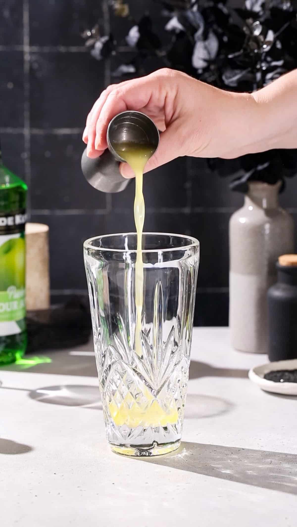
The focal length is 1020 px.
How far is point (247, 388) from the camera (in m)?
0.849
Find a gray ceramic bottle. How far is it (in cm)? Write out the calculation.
Pixel: (256, 264)
Endpoints: (245, 351), (265, 183)
Apparent size = √((265 - 245)² + (351 - 183)²) = 169 px
Actual size ≈ 15.8 cm
Distance = focal length × actual size / apparent size = 1020 × 15.8 / 169 = 95.4 cm
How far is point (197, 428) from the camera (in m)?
0.764
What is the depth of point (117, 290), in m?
0.706
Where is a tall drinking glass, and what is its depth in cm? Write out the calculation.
Pixel: (161, 337)
Endpoints: (144, 233), (144, 454)
Apparent size = 454 - 233 = 221 px
Actual size ≈ 15.4 cm
Distance = focal length × actual size / apparent size = 1020 × 15.4 / 221 = 71.1 cm
